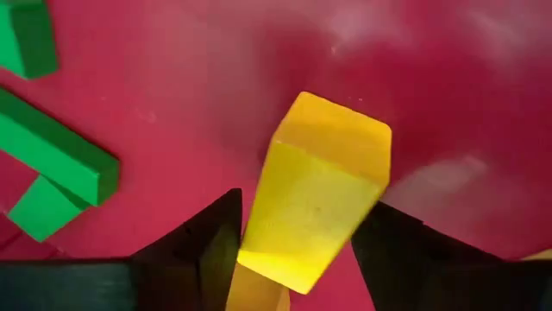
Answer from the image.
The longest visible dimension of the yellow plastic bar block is 64 mm.
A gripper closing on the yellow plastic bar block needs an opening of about 30 mm.
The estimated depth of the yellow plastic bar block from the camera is 76 mm.
